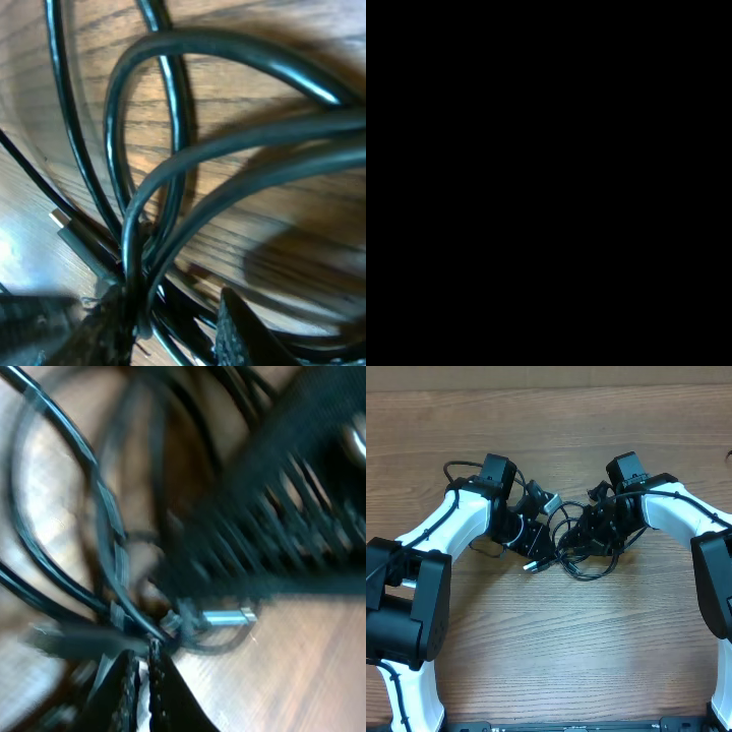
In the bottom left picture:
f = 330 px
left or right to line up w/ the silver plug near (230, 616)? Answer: right
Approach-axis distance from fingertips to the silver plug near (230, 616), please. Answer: approximately 6.2 centimetres
